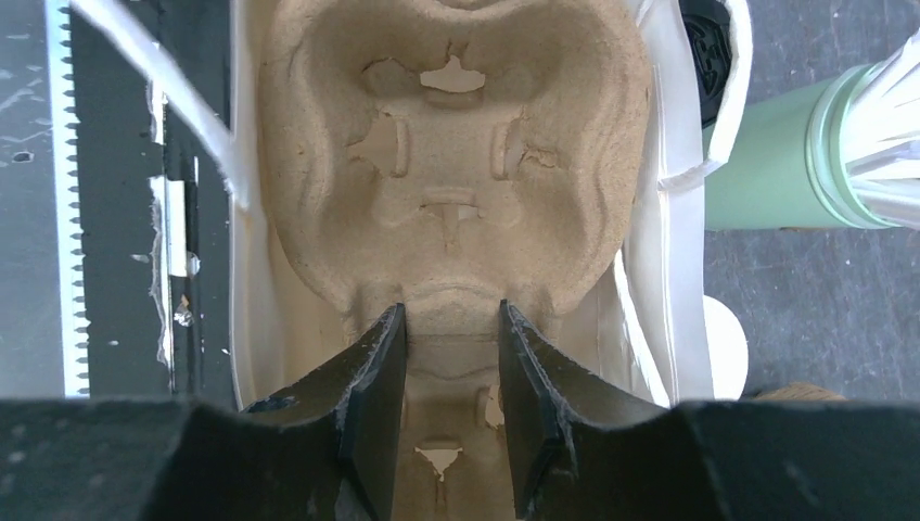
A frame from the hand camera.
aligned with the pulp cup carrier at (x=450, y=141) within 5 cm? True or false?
true
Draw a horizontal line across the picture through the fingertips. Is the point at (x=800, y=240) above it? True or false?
True.
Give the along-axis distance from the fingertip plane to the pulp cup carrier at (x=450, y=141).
Looks like 5.6 cm.
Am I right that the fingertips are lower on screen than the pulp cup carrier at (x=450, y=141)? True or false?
True.
